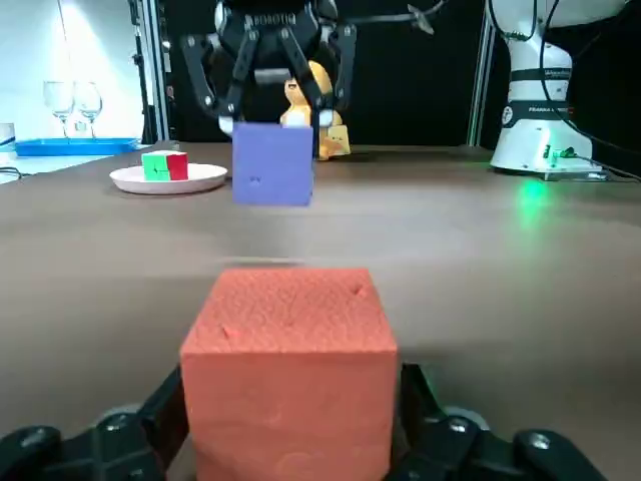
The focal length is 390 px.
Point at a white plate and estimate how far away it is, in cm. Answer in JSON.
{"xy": [210, 177], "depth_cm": 60.8}
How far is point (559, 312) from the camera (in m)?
0.257
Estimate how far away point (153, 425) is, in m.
0.108
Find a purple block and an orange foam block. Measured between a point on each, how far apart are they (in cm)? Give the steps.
Purple block: at (272, 167), depth ≈ 26.3 cm
Orange foam block: at (287, 353), depth ≈ 10.8 cm
Offset in the image plane ≈ 8.6 cm
Depth offset = 26.3 - 10.8 = 15.5 cm
Total distance = √(offset in the image plane² + depth offset²) = √(8.6² + 15.5²) = 17.7 cm
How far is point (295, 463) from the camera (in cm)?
11.8
